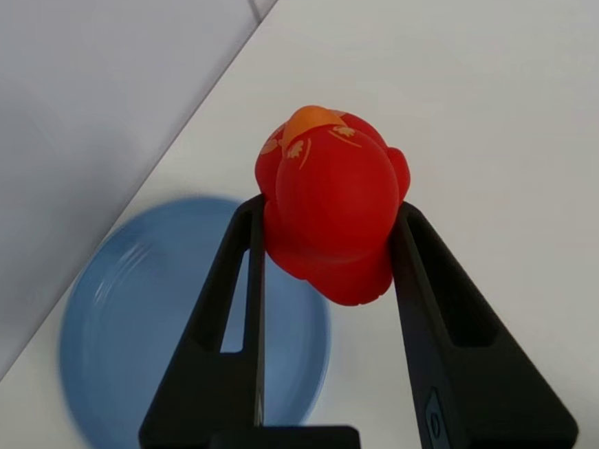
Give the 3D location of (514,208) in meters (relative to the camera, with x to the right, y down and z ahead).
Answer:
(0.152, -0.011, 0.313)

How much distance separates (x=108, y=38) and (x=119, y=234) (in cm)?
14.1

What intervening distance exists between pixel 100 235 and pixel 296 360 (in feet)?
0.659

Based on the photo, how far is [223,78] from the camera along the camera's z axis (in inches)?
15.89

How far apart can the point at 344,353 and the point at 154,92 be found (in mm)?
248

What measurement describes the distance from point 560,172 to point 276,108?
0.225 meters

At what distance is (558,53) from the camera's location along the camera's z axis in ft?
1.125

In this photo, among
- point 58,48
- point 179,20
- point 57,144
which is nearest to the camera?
point 58,48

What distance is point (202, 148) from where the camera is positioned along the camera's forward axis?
1.264ft

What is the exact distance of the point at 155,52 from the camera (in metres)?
0.334

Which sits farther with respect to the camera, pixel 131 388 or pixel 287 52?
pixel 287 52

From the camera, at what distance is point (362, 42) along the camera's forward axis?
0.385 meters

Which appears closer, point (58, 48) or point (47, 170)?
point (58, 48)

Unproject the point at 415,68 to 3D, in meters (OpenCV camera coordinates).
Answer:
(0.095, -0.128, 0.366)

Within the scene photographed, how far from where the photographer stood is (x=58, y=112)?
29.3 cm

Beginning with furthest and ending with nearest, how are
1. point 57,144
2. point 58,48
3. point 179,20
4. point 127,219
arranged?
point 127,219
point 179,20
point 57,144
point 58,48

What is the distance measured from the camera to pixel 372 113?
361mm

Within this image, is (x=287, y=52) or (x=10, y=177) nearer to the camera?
(x=10, y=177)

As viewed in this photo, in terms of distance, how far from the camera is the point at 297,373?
30.1 cm

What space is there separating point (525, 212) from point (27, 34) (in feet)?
1.101

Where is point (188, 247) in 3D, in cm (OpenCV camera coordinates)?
(-8.8, 1.9, 35.0)

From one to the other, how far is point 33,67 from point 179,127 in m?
0.141

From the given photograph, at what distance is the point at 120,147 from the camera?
1.149 ft
